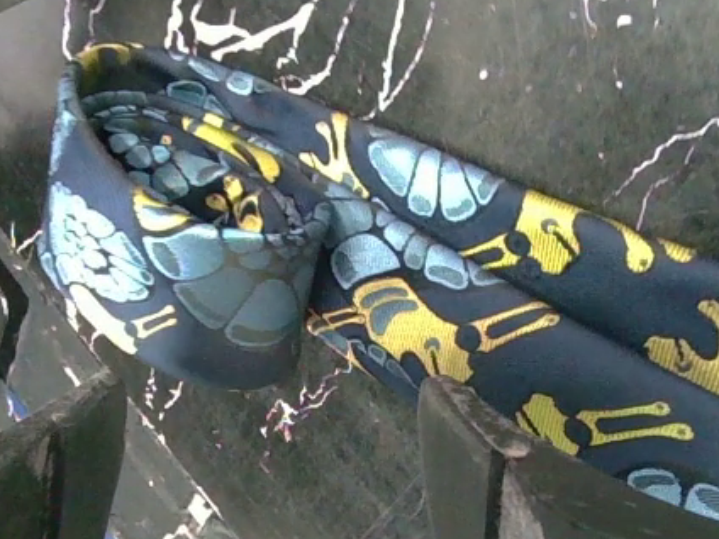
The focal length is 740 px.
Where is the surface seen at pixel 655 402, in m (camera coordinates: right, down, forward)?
(0.053, 0.024, 0.136)

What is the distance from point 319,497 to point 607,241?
11.3 cm

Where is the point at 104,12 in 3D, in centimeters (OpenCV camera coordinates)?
(-8.1, -8.1, 23.0)

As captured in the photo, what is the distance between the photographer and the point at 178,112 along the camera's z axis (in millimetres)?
190

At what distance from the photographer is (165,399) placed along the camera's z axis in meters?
0.245

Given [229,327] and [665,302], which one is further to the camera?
[229,327]

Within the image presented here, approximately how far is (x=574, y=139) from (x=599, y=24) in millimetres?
22

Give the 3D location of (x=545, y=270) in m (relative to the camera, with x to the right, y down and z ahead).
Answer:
(0.037, 0.000, 0.153)

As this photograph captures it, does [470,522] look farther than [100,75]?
No

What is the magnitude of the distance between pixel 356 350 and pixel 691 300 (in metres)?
0.078

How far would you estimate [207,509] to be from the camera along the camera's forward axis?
244 mm

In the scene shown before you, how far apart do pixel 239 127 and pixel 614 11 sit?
9.3cm

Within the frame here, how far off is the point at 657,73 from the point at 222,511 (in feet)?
0.593

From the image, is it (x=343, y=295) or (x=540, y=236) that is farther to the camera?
(x=343, y=295)

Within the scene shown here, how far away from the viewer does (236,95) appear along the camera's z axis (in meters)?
0.191

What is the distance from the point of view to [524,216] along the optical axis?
0.504 ft

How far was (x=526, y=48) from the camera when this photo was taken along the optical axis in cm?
15.4

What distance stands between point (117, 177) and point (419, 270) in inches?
2.72

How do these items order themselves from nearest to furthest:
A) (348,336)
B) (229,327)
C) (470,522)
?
(470,522)
(229,327)
(348,336)

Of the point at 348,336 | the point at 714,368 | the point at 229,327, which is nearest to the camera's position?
the point at 714,368

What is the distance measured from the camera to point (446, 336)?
0.160 m

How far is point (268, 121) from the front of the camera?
18.8 centimetres

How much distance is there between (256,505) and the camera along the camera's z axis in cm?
22.7
